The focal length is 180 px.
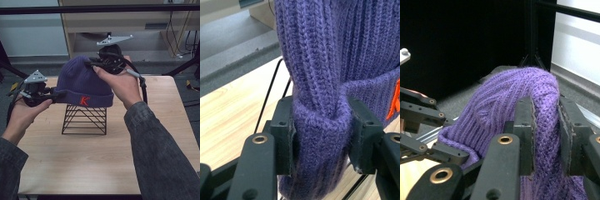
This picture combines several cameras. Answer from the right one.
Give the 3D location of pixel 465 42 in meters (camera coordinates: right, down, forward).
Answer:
(-0.263, -0.454, 1.475)

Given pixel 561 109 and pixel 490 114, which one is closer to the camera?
pixel 561 109

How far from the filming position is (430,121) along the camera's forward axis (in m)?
0.237

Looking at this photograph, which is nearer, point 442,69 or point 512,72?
point 512,72

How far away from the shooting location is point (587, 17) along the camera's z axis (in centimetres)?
95.7

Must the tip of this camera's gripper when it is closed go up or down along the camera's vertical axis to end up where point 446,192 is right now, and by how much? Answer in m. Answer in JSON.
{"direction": "down", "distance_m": 0.019}

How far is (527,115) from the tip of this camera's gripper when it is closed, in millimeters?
29

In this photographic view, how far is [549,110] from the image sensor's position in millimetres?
94

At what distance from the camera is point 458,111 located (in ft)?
5.086

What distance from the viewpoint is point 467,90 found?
1.762m

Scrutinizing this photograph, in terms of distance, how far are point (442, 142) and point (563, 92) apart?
4.769ft

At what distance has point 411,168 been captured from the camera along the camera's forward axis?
48.6 cm

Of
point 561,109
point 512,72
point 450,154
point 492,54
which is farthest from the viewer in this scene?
point 492,54

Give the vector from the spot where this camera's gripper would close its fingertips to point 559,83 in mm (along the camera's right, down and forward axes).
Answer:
(530, -158, 1520)

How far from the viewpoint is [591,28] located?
1260 millimetres

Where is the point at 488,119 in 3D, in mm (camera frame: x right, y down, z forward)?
(-9, 18, 166)

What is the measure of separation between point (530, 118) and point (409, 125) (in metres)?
0.209

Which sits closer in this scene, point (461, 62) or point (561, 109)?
point (561, 109)

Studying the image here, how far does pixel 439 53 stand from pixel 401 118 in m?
1.252

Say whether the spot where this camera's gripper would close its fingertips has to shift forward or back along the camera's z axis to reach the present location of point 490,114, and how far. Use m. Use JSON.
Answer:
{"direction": "forward", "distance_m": 0.054}

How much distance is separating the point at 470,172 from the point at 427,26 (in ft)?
4.466

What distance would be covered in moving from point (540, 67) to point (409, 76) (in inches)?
38.01

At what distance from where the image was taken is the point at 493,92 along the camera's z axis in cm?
16.2

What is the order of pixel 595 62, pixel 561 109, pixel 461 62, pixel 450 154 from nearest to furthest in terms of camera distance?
1. pixel 561 109
2. pixel 450 154
3. pixel 595 62
4. pixel 461 62

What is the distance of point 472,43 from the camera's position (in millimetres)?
1525

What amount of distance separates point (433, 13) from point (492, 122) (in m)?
1.281

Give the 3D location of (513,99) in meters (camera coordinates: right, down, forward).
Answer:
(0.011, 0.000, 0.135)
